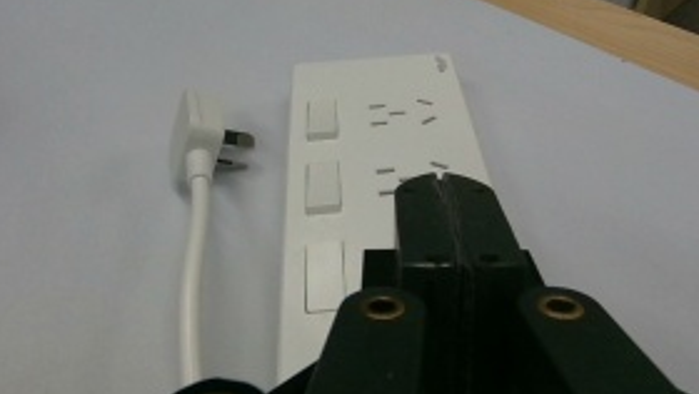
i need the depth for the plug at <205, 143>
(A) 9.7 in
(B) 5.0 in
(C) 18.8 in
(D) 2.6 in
A
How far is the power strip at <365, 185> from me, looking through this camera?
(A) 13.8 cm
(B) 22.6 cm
B
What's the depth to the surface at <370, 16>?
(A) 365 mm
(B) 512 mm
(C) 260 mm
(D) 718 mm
A
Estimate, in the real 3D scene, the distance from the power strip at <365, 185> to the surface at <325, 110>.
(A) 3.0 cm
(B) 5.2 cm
B
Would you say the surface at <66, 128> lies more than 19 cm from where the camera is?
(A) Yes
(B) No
A
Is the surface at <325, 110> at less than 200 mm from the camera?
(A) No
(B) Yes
A
